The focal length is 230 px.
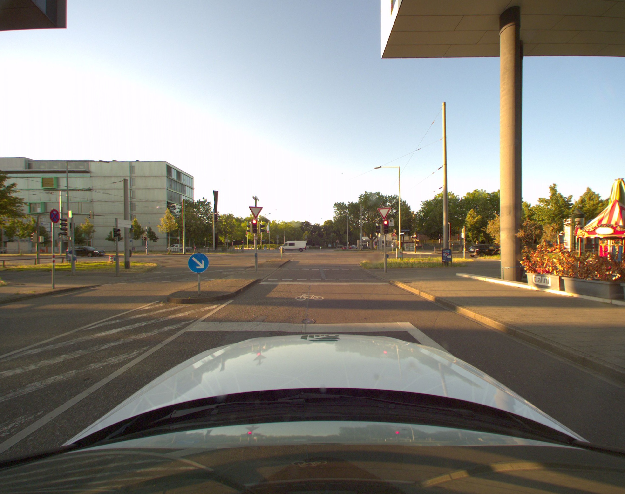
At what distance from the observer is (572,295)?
20.8ft

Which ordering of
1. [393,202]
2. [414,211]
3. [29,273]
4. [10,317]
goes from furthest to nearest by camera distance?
[393,202] > [414,211] > [29,273] > [10,317]

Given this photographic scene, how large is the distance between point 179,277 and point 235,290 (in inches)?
269

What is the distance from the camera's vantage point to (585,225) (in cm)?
798

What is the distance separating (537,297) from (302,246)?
50890 millimetres

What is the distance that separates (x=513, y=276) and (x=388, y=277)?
502cm

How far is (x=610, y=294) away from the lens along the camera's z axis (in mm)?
5595

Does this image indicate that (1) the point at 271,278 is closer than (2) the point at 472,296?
No

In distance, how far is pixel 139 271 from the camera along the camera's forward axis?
16156 millimetres

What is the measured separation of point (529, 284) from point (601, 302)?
6.77 ft

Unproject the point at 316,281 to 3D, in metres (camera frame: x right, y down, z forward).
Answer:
(-0.02, 1.60, 10.59)

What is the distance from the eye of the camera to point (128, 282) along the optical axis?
11.9m

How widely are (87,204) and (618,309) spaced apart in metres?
98.1

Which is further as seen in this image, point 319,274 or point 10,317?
point 319,274

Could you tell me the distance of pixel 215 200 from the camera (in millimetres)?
70918

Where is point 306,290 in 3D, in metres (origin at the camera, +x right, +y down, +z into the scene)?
(-0.40, 1.60, 8.56)

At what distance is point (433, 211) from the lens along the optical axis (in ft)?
202

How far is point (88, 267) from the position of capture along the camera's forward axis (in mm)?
17883

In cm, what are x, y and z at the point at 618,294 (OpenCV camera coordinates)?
(713, 114, 553)

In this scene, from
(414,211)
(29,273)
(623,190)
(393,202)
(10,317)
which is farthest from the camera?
(393,202)

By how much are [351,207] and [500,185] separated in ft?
190

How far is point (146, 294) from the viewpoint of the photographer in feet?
26.6

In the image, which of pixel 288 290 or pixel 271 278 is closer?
pixel 288 290
